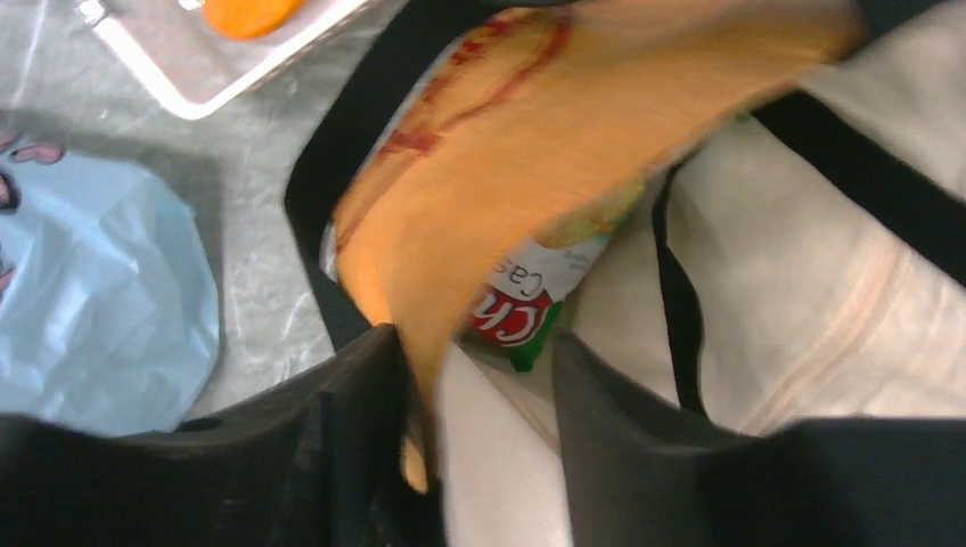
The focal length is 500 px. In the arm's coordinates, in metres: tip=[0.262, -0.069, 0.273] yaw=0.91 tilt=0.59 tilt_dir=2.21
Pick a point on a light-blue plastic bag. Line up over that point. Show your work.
Light-blue plastic bag: at (108, 293)
Where the gripper would land: (430, 196)
Error right in the picture ≈ -0.208 m
Error up in the picture ≈ -0.042 m
Picture right, in the arm's axes = (cos(yaw), sin(yaw)) = (cos(0.91), sin(0.91)) = (0.614, 0.790)
Picture up, in the arm's axes = (-sin(yaw), cos(yaw)) = (-0.790, 0.614)
Move = error right * picture right + error up * picture up = -0.208 * (0.614, 0.790) + (-0.042) * (-0.790, 0.614) = (-0.095, -0.190) m
Goal = tip + move = (0.262, -0.069) + (-0.095, -0.190) = (0.167, -0.259) m
Distance to move = sqrt((-0.095)^2 + (-0.190)^2) = 0.212 m
Lined up to begin with (within 0.02 m)? 0.212 >= 0.02, so no
